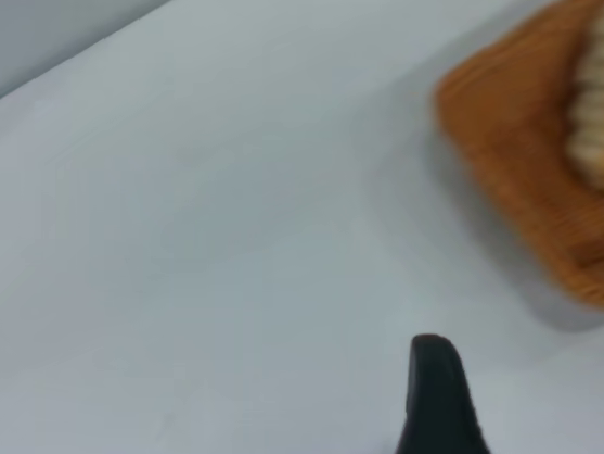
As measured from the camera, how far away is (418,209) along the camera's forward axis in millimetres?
545

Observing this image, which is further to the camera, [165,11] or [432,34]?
[165,11]

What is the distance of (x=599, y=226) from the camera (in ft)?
1.653

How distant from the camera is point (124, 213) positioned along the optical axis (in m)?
0.595

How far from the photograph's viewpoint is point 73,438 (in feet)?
1.783

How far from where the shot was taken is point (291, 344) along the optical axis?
0.531 m

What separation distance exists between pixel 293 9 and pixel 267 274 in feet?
0.832

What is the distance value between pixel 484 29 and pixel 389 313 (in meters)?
0.263

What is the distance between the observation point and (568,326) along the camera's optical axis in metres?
0.494

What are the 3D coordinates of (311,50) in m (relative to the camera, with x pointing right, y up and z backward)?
(0.009, 0.161, -0.608)

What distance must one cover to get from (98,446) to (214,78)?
33.3cm

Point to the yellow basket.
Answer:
[506,179]

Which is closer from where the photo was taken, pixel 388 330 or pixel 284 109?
pixel 388 330

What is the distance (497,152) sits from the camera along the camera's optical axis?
1.760 feet

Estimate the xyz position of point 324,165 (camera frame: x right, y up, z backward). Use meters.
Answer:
(0.020, 0.053, -0.572)

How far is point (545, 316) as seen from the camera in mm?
499

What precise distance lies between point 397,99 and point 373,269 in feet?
0.503

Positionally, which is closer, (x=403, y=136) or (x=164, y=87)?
(x=403, y=136)
